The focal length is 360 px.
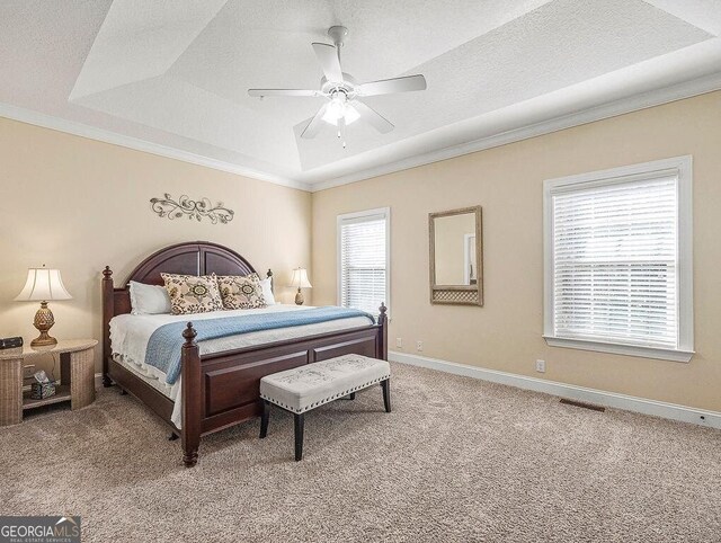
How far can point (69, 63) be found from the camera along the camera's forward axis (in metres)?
2.71

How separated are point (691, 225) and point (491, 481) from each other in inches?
101

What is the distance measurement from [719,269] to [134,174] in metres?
5.59

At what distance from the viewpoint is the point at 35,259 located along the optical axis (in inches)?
133

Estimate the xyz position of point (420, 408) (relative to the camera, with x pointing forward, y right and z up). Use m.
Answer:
(3.14, 0.53, -1.21)

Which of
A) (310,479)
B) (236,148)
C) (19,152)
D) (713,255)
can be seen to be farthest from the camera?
(236,148)

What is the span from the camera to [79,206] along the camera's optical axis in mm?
3643

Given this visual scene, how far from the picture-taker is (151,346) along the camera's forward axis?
8.77 ft

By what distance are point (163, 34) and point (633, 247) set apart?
4106mm

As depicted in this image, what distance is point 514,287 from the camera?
379 centimetres

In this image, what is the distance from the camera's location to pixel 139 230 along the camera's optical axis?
160 inches

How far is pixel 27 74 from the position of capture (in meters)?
2.79

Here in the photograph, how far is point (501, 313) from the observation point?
3879 millimetres

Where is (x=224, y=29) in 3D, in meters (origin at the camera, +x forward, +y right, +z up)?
(2.55, -0.98, 1.74)

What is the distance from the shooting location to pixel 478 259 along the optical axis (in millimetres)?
4047

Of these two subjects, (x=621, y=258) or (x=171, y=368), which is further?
(x=621, y=258)

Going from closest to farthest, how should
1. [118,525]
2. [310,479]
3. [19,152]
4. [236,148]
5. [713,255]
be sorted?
[118,525], [310,479], [713,255], [19,152], [236,148]

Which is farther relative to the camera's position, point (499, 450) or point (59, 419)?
point (59, 419)

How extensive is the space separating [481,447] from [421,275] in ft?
8.07

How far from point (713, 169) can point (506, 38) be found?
6.27 ft

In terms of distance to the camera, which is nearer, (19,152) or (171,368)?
(171,368)

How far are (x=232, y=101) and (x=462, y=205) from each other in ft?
9.00

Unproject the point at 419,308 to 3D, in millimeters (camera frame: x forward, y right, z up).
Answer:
(4613, 768, -475)
